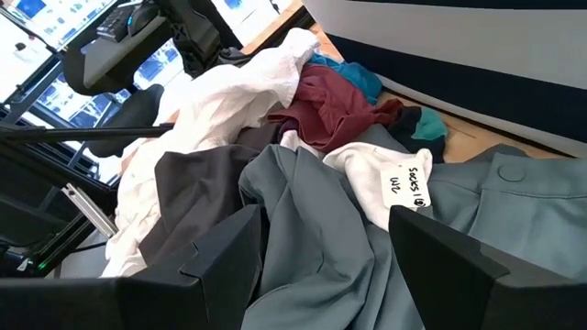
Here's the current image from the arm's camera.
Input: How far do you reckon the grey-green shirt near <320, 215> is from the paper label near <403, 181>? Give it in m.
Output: roughly 0.073 m
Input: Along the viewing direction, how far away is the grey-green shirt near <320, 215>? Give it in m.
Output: roughly 0.234 m
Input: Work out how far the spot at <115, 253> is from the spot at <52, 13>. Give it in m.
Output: roughly 3.332 m
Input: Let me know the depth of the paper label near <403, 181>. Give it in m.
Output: roughly 0.241 m
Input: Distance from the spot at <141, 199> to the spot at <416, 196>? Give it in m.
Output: roughly 0.392 m
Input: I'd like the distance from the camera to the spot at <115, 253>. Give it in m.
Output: roughly 0.418 m
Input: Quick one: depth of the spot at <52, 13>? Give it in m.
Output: roughly 2.653 m
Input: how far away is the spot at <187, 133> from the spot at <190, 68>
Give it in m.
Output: roughly 0.213 m
